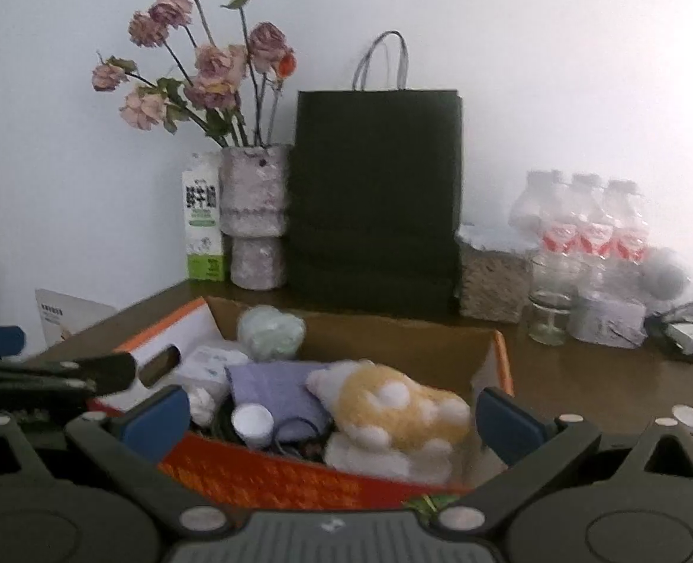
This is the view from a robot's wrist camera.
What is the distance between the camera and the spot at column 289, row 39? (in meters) 0.70
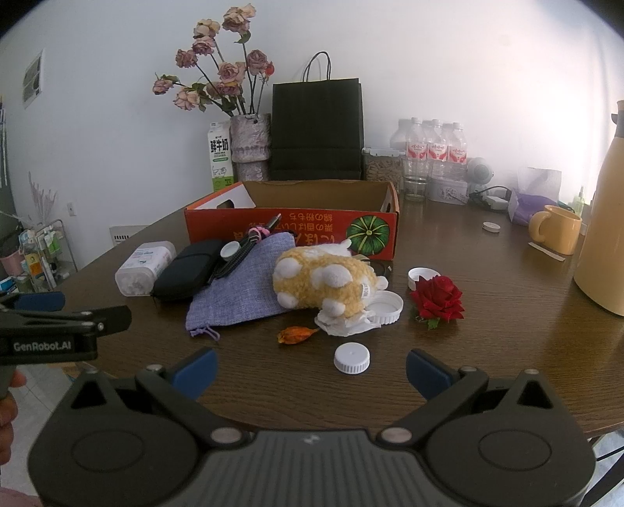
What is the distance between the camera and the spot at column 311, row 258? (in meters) 0.27
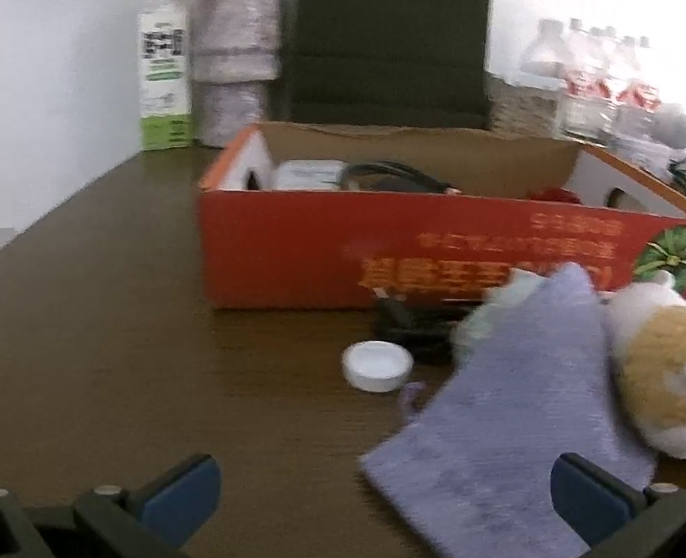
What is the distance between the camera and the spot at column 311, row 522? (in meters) 0.17
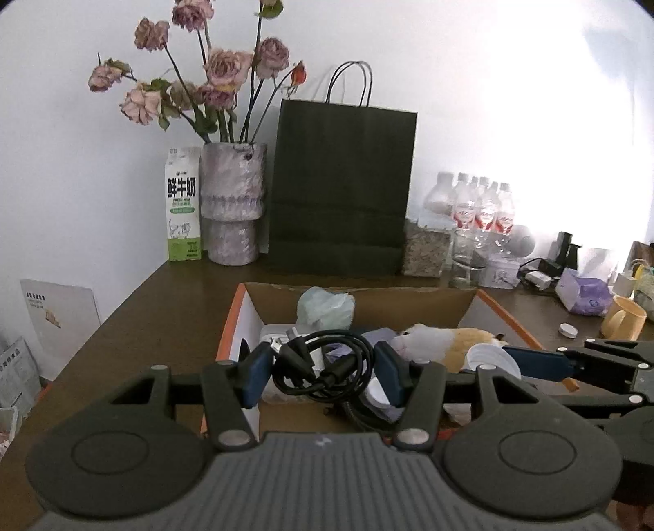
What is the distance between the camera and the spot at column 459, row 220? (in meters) 0.62
